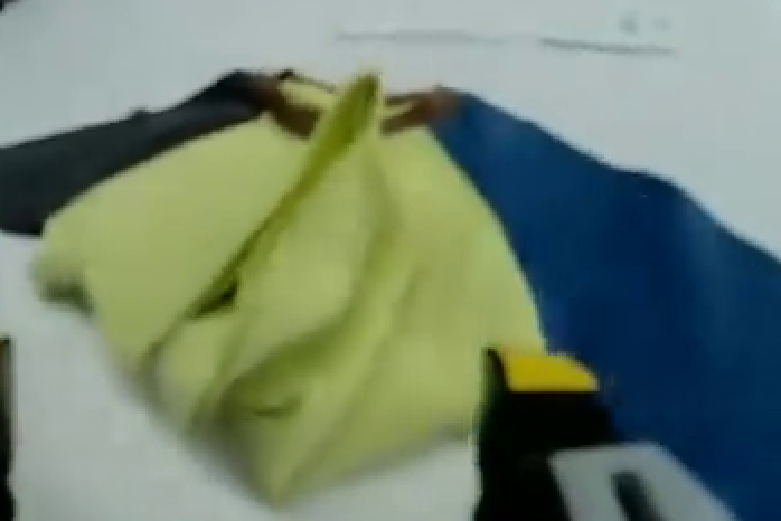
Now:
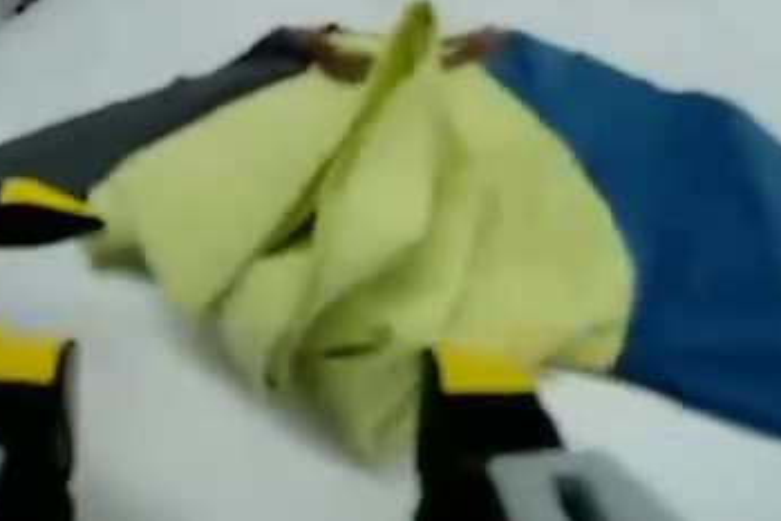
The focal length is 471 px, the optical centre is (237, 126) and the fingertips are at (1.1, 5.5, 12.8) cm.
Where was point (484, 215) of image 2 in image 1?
[412, 288]
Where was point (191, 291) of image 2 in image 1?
[127, 342]
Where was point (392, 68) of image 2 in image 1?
[332, 143]
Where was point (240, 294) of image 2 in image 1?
[170, 350]
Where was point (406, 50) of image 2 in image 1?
[347, 122]
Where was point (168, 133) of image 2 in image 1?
[124, 168]
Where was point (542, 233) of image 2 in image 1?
[466, 310]
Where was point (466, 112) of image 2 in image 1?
[405, 181]
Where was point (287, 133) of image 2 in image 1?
[234, 184]
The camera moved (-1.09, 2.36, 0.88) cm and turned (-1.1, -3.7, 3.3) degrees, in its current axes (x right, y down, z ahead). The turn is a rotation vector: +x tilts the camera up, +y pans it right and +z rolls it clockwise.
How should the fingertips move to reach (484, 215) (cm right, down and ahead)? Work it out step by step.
Match in image 1: (412, 288)
Lens distortion: large, but it mostly cancels out here
Corrected for the turn = (412, 288) rotated by (1.1, 3.7, -3.3) degrees = (455, 271)
Disparity in y = 271 − 215 = 56 px
Pixels from centre = 271 − 126 = 145 px
Depth = (focal length × move down − pixels from centre × move ahead) ÷ disparity = (471 × 2.36 − 145 × 0.88) ÷ 56 = (1111.56 − 127.6) ÷ 56 = 983.96 ÷ 56 = 17.6 cm
Right of the camera ≈ 10.4 cm
Down from the camera ≈ 3.7 cm
From the fingertips = (right, down, depth) − fingertips = (10.4, 3.7, 17.6) − (1.1, 5.5, 12.8) = (9.3, -1.8, 4.8) cm
Between the fingers? no
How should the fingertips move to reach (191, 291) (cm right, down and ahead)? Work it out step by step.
Match in image 1: (127, 342)
Lens distortion: too large to triangulate
Depth by eye ≈ 16.1 cm
Right of the camera ≈ -1.7 cm
Down from the camera ≈ 5.9 cm
From the fingertips = (right, down, depth) − fingertips = (-1.7, 5.9, 16.1) − (1.1, 5.5, 12.8) = (-2.8, 0.4, 3.3) cm
Between the fingers? no
